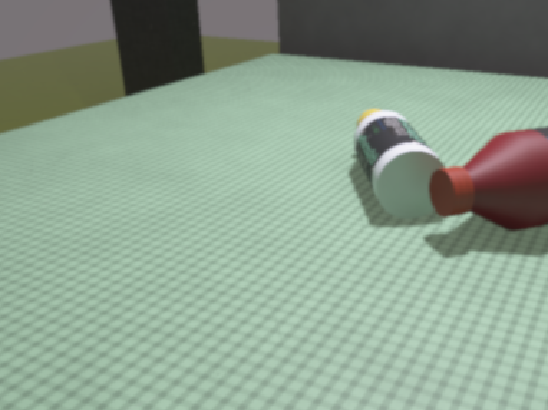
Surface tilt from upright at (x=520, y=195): 4°
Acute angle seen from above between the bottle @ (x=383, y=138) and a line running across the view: 88°
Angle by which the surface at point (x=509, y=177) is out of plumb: 28°
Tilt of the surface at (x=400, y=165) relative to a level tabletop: 90°
